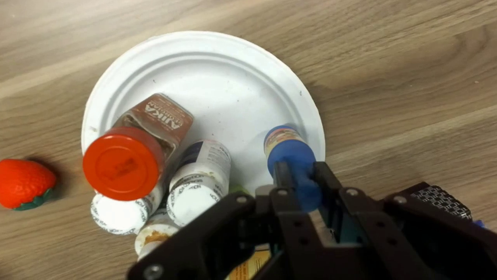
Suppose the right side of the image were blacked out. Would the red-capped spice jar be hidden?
No
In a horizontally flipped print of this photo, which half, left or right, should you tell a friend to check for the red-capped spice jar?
Right
